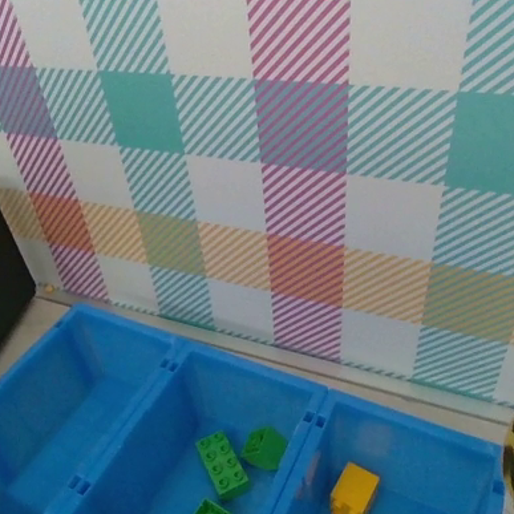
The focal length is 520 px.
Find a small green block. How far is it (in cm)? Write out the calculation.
Position in the image: (230, 478)
Edge pixels: (209, 435), (236, 494)
Span in pixels = sqrt((236 - 209)**2 + (494 - 435)**2) = 65 px
Physical span ~ 6.6 cm
Distance = focal length * physical span / span in pixels = 520 * 6.6 / 65 = 52.8 cm
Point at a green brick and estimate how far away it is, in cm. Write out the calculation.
Position in the image: (264, 448)
Edge pixels: (257, 466), (273, 427)
Span in pixels = sqrt((273 - 257)**2 + (466 - 427)**2) = 42 px
Physical span ~ 4.2 cm
Distance = focal length * physical span / span in pixels = 520 * 4.2 / 42 = 52.0 cm
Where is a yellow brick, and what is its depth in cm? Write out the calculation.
Position in the image: (353, 494)
Edge pixels: (334, 486), (371, 504)
Span in pixels = sqrt((371 - 334)**2 + (504 - 486)**2) = 41 px
Physical span ~ 3.5 cm
Distance = focal length * physical span / span in pixels = 520 * 3.5 / 41 = 44.4 cm
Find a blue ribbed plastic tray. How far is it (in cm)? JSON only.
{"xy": [97, 419], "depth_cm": 60.5}
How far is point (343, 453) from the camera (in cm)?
49.9
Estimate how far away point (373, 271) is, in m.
0.551
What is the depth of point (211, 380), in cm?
54.3
